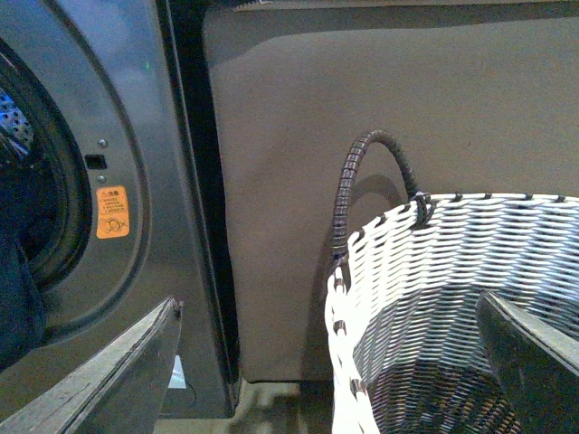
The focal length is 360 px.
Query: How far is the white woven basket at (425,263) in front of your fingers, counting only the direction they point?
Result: Around 7.4 in to go.
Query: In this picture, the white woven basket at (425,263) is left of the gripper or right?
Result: right
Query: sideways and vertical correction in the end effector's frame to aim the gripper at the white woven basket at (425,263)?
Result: Shift 4.5 in to the right and 5.0 in down.
